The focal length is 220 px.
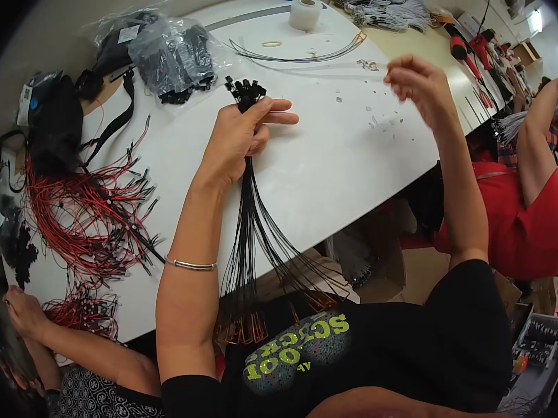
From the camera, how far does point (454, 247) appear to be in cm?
26.3

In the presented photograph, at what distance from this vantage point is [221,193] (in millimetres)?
239

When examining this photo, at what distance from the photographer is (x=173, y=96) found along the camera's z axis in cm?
28.4

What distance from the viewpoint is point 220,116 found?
23.4 centimetres

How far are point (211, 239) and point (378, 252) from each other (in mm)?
964

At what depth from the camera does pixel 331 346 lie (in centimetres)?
22.3

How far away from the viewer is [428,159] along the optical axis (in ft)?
1.069

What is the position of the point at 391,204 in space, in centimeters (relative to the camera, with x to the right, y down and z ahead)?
(48.1, -2.0, 83.5)

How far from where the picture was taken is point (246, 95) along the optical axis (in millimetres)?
231

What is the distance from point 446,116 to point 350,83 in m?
0.189

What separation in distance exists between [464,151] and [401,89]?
122mm

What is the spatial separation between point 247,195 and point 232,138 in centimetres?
8.7

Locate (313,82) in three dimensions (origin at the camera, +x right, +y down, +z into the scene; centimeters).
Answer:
(5.6, -21.6, 31.7)

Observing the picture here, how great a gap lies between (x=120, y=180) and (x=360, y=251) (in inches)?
40.77

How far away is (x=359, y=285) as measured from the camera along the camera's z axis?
0.998 meters

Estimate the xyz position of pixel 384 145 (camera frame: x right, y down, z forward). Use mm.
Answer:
(176, -108, 318)

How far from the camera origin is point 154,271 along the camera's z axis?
0.835 feet
